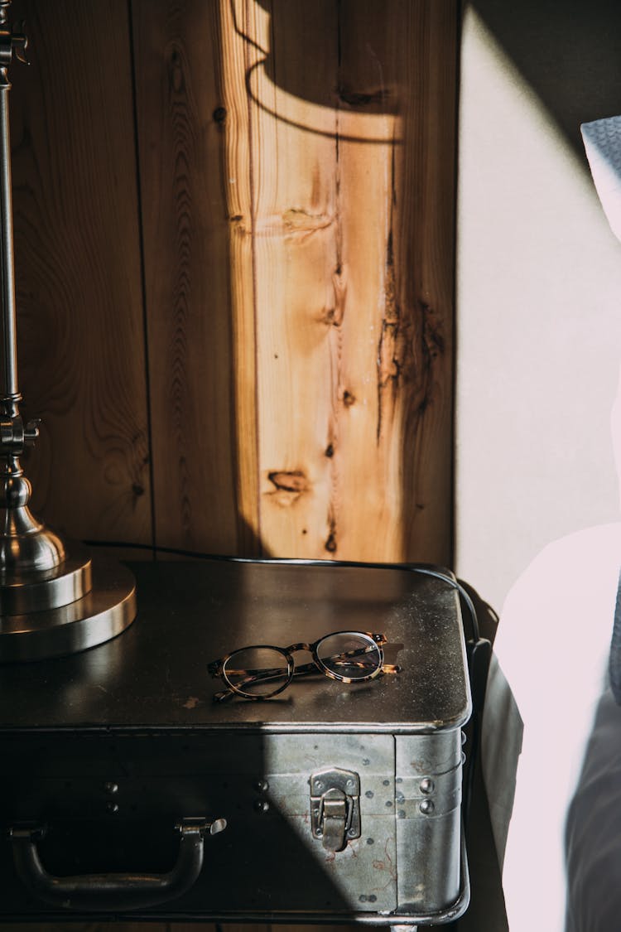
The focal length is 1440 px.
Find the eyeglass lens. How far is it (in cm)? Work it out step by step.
Pixel: (257, 670)
Edges: (223, 671), (290, 670)
Size in pixels = sqrt((290 - 223)^2 + (671 - 670)^2) = 67 px
Real size ≈ 5.0 cm
Depth = focal length * real size / size in pixels = 1440 * 5.0 / 67 = 107.5 cm
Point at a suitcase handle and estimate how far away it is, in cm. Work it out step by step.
Pixel: (112, 881)
Edges: (22, 880), (201, 866)
Size in pixels = sqrt((201 - 22)^2 + (880 - 866)^2) = 180 px
Real size ≈ 12.9 cm
Depth = focal length * real size / size in pixels = 1440 * 12.9 / 180 = 103.2 cm
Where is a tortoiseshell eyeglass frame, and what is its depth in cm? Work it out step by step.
Pixel: (300, 668)
Edges: (212, 676), (382, 651)
Size in pixels = sqrt((382 - 212)^2 + (676 - 651)^2) = 172 px
Real size ≈ 13.1 cm
Depth = focal length * real size / size in pixels = 1440 * 13.1 / 172 = 109.7 cm
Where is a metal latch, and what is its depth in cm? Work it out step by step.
Pixel: (335, 806)
Edges: (334, 767), (336, 850)
Size in pixels = sqrt((336 - 334)^2 + (850 - 767)^2) = 83 px
Real size ≈ 6.1 cm
Depth = focal length * real size / size in pixels = 1440 * 6.1 / 83 = 105.8 cm
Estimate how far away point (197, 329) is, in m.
1.327
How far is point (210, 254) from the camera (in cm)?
131.1
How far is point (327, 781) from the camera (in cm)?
105.4
